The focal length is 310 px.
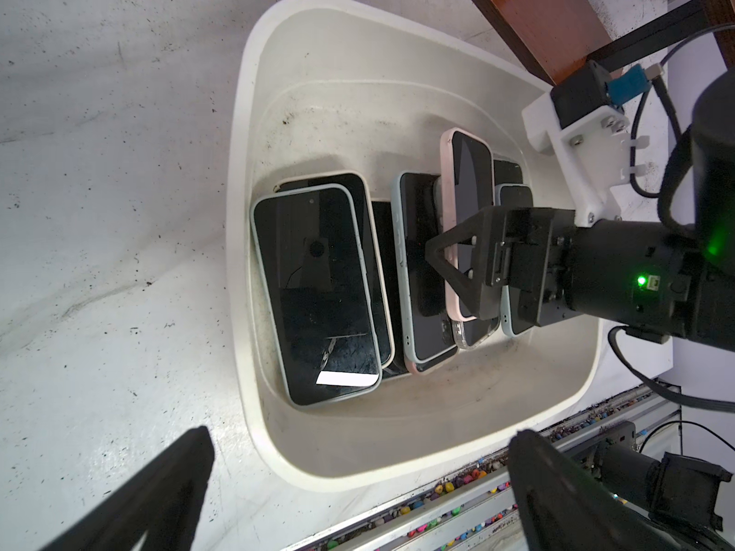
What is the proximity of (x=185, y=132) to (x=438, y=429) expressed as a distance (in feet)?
0.92

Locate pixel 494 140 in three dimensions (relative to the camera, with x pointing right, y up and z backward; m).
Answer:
(0.143, 0.143, -0.348)

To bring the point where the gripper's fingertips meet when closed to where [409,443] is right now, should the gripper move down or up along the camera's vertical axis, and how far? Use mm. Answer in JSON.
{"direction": "down", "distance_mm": 67}

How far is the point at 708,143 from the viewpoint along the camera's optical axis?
0.377 ft

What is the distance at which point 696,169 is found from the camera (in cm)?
12.6

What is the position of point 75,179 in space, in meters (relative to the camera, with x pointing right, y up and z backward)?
(-0.178, 0.055, -0.186)

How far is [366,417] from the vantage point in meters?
0.25

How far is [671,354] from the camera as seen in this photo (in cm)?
61.2

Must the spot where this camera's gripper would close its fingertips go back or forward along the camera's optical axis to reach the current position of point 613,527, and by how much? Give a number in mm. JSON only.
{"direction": "back", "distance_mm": 34}

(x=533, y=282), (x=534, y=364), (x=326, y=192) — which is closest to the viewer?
(x=533, y=282)

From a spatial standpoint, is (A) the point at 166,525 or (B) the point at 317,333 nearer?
(A) the point at 166,525

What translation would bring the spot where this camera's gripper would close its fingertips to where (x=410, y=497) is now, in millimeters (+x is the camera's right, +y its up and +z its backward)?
(44, -159, -217)

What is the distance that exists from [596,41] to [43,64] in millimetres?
615

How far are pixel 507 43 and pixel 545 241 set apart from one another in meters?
0.31

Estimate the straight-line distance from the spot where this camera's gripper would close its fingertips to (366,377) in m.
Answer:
0.15

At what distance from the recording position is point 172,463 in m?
0.08

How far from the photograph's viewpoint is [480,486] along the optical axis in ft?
1.17

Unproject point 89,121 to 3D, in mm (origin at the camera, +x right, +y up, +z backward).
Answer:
(-172, 90, -189)

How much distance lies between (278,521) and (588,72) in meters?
0.38

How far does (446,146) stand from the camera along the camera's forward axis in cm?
26.3

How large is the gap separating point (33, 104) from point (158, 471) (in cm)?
22.4

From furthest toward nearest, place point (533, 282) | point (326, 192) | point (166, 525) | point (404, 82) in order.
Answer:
point (404, 82) → point (326, 192) → point (533, 282) → point (166, 525)

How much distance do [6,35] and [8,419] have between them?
20.4 centimetres

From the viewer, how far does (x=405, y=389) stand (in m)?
0.30

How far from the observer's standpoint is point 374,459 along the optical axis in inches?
8.16

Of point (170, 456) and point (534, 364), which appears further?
point (534, 364)

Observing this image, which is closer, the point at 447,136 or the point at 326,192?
the point at 326,192
